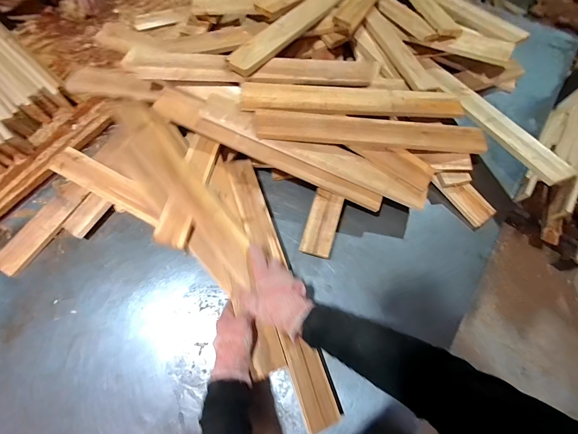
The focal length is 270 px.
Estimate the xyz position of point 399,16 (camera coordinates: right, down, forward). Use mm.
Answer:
(305, -554, 749)

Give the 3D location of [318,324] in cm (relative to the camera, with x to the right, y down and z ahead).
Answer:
(4.1, 15.1, 37.9)

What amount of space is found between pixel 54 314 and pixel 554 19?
2.63 m

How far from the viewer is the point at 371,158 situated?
571 millimetres

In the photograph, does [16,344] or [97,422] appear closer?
[97,422]

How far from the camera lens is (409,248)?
1.949 feet

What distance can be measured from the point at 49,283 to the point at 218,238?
15.10 inches

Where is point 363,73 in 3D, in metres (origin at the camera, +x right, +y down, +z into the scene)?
(0.178, -0.341, 0.644)

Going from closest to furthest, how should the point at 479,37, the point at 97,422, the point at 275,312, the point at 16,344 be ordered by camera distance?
the point at 275,312 → the point at 97,422 → the point at 16,344 → the point at 479,37

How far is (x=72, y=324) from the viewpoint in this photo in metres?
0.53

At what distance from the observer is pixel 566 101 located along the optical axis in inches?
38.86

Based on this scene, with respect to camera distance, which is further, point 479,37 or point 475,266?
point 479,37

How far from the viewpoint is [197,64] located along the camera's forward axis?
0.56 metres

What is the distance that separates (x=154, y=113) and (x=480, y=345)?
1454mm

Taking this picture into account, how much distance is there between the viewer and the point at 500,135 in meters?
0.61

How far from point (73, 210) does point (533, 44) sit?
52.12 inches

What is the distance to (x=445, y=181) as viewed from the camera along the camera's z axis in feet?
2.00

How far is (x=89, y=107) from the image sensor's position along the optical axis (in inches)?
27.76

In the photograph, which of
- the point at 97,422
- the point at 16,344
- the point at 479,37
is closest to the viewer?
the point at 97,422

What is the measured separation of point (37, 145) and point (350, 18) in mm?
823

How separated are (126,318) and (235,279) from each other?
0.26 m

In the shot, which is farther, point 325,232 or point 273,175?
point 273,175

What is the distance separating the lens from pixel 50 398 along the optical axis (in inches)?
18.82
